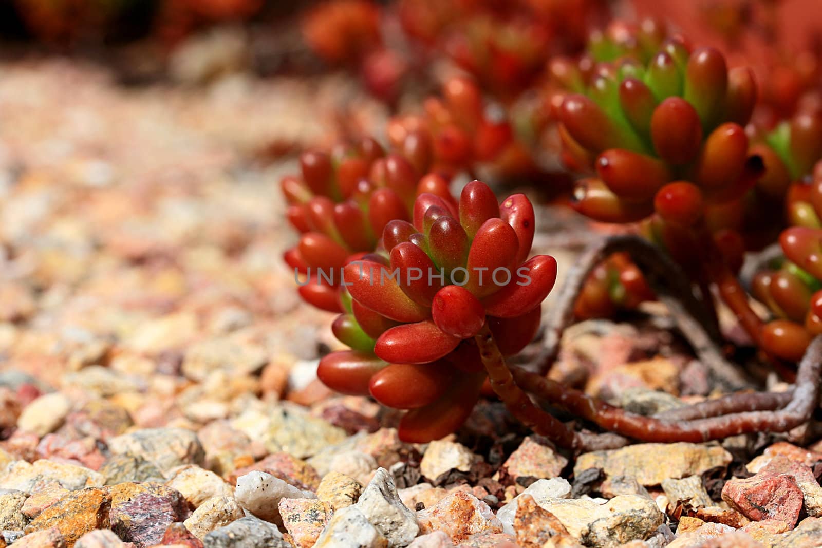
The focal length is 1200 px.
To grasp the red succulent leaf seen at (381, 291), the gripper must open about 0.6 centimeters.
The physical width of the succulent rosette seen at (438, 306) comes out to 4.1 centimeters.
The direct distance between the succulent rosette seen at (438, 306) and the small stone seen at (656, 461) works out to 5.5 centimeters.
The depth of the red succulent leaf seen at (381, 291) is 19.9 centimeters.
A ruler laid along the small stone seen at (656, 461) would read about 2.9 centimeters.
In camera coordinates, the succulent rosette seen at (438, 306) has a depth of 19.2 centimeters.
